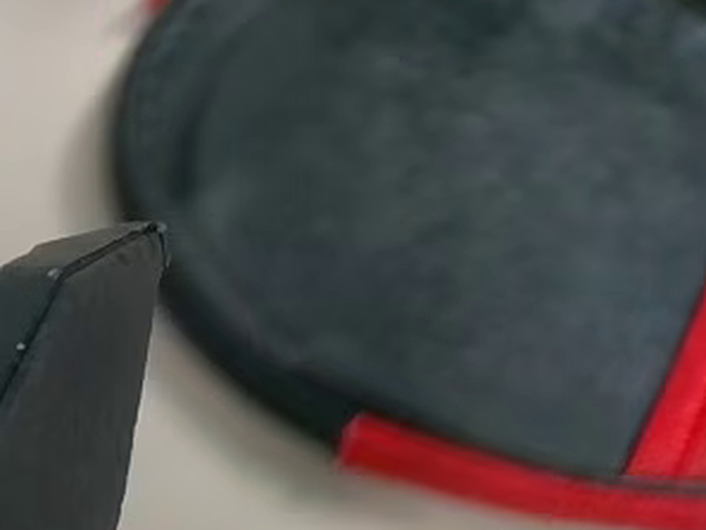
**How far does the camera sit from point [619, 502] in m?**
0.199 m

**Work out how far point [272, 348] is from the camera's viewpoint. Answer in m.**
0.211 m

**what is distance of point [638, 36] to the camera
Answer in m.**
0.261 m

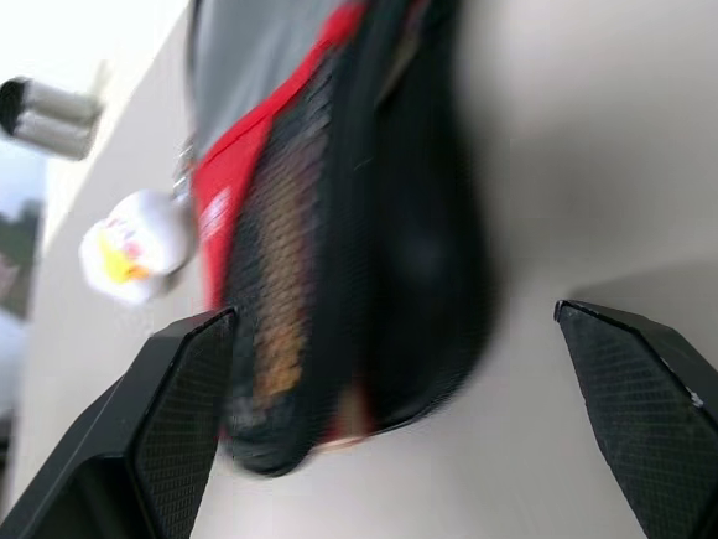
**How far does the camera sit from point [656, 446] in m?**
0.072 m

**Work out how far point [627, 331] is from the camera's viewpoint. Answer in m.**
0.080 m

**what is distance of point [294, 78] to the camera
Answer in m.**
0.148 m

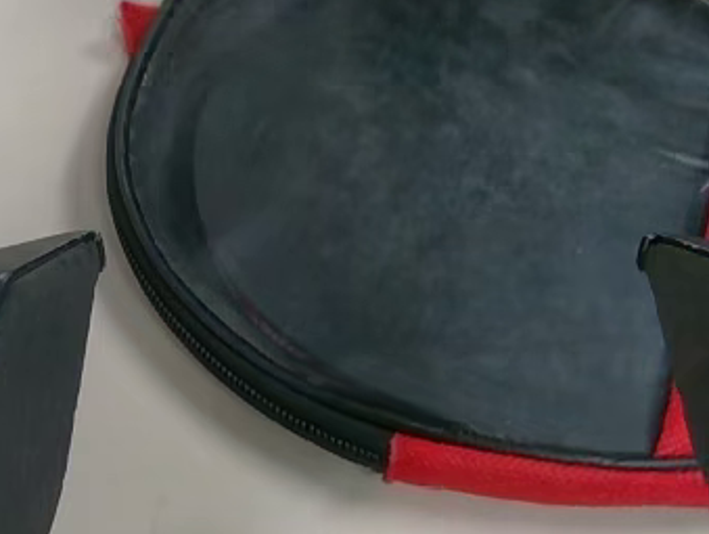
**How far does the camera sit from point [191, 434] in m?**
0.196 m

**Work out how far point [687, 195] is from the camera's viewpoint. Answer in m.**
0.222 m

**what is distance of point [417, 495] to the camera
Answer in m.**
0.196 m

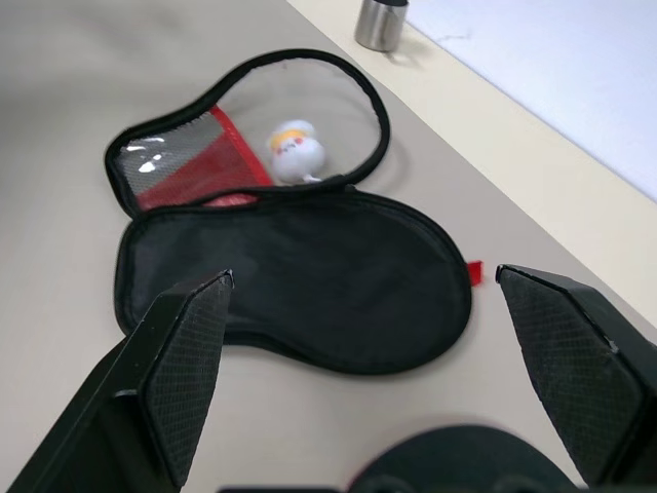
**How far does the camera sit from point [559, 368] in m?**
0.078 m

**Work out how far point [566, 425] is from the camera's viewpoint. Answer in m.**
0.076 m

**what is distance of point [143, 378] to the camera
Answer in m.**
0.060 m

